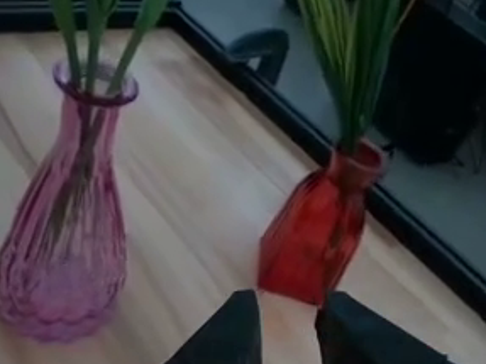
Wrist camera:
the red vase at (x=310, y=239) overall length	11.6 centimeters
the red vase at (x=310, y=239) est. width	5.2 centimeters
depth to the pink vase at (x=61, y=264)	27.3 centimeters
camera range to the red vase at (x=310, y=239)	34.9 centimeters
